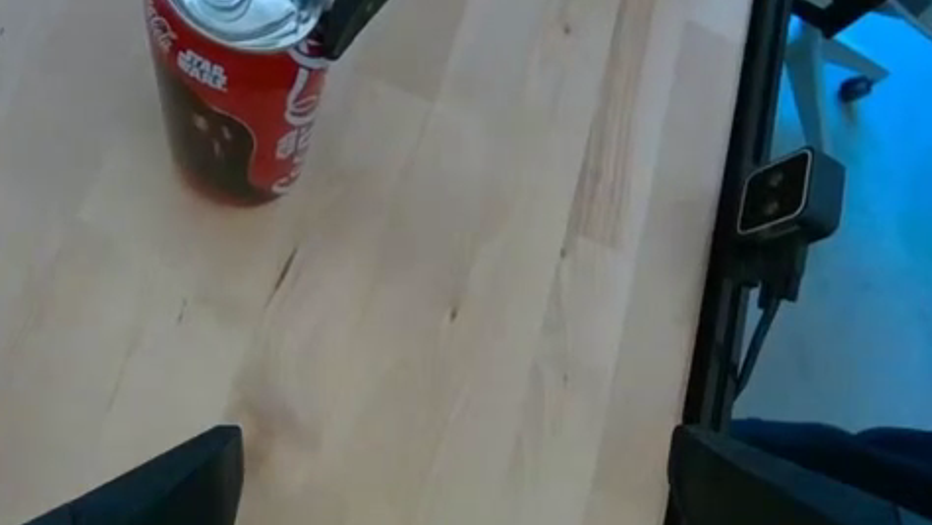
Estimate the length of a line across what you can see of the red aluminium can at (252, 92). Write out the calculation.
Actual size ≈ 6.1 cm
Edge pixels: (160, 92), (321, 92)
Apparent size = 321 − 160 = 161 px
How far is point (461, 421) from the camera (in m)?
0.321
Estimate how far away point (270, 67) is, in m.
0.211
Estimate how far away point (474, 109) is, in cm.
35.8
